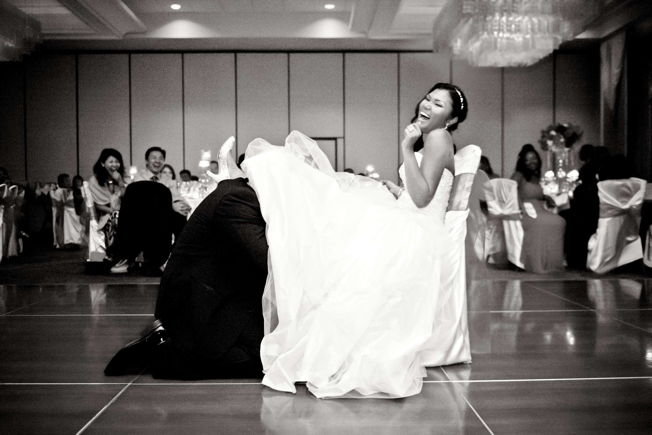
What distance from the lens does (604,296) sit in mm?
3688

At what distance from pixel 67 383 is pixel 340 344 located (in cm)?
97

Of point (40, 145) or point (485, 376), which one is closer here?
point (485, 376)

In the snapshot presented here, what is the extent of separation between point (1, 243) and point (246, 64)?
551cm

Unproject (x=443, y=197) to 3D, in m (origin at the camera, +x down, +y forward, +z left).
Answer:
(-0.08, 2.24, -0.48)

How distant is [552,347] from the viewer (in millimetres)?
2414

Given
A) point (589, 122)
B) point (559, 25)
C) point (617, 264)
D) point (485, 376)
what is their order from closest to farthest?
1. point (485, 376)
2. point (617, 264)
3. point (559, 25)
4. point (589, 122)

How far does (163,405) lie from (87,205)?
4087 millimetres

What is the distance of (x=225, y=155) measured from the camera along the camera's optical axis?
1.88 m

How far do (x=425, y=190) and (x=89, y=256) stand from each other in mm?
4052

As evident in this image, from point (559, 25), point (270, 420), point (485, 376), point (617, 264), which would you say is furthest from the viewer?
point (559, 25)

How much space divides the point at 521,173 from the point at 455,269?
12.4 ft

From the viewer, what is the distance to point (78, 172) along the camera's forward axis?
998cm

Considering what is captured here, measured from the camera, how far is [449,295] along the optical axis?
2154mm

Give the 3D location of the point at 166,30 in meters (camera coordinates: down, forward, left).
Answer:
(-3.00, 8.88, 2.57)

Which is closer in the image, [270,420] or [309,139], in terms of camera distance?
[270,420]

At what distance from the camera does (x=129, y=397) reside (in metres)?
1.77

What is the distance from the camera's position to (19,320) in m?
2.94

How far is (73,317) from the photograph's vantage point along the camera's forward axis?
3.04 meters

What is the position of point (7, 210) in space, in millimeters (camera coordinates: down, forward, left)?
(-83, 6137, 3543)

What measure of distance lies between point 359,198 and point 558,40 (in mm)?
6110

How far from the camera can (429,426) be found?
154 cm

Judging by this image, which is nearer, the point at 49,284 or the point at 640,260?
the point at 49,284
